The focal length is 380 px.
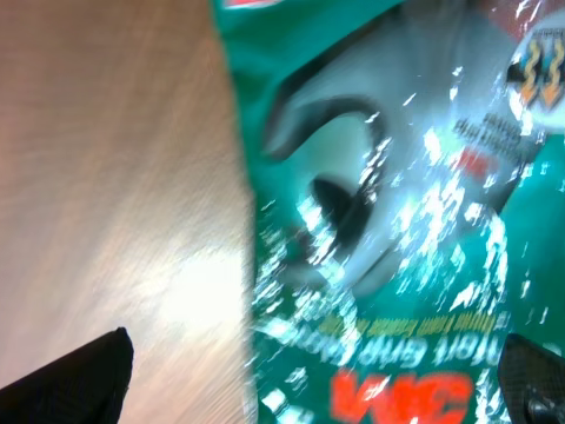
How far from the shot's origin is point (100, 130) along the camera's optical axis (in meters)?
0.178

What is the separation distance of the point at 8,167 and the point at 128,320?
101 mm

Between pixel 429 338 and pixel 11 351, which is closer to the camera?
pixel 429 338

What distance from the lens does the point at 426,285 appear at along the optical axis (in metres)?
0.138

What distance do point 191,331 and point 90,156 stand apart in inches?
4.01

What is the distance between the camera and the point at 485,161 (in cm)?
11.7

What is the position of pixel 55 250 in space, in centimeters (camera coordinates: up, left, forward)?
(-2.1, 12.3, 21.9)

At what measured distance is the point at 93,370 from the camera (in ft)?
0.272

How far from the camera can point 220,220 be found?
6.90 inches

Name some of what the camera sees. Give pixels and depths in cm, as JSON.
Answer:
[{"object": "package", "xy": [437, 200], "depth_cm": 12.6}]

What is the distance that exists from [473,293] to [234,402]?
0.498 ft

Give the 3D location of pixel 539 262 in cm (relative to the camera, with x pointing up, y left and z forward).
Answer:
(-1.7, -8.8, 12.3)

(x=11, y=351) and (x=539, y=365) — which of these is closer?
(x=539, y=365)

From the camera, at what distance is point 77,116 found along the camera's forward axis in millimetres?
180

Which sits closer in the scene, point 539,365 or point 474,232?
point 539,365

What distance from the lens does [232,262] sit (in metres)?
0.182

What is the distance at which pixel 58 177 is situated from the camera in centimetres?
19.8

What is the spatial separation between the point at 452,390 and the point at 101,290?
0.607ft
